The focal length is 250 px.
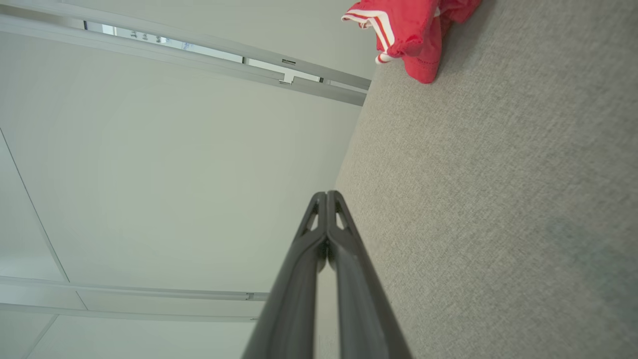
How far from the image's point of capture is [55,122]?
2.145 ft

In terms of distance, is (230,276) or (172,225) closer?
(172,225)

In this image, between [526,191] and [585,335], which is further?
[526,191]

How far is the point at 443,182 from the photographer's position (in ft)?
0.615

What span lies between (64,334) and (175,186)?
1001mm

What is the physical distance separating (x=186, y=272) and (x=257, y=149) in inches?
27.06

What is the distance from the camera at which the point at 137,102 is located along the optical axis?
65.1 centimetres

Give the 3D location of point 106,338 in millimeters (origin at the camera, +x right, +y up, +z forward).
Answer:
(-975, -736, 1072)

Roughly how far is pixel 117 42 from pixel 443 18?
0.712 metres

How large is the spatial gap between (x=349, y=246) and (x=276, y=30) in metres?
0.663

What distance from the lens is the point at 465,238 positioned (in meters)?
0.162

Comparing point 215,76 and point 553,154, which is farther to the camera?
point 215,76

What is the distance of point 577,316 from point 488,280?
0.143ft

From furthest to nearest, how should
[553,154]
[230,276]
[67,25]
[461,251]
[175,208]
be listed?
1. [230,276]
2. [175,208]
3. [67,25]
4. [461,251]
5. [553,154]

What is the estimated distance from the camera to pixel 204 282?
109.9 centimetres

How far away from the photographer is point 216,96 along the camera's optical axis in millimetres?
666

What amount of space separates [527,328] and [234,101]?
0.715 metres

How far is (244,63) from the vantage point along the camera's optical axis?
634 mm

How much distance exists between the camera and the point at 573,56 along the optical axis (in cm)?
11.5

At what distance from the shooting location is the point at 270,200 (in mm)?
884

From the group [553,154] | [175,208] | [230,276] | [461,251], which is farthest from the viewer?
[230,276]

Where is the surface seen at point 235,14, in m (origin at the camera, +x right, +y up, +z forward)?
(-0.198, 0.386, 0.574)

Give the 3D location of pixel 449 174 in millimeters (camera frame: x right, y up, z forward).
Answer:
(97, 2, 183)
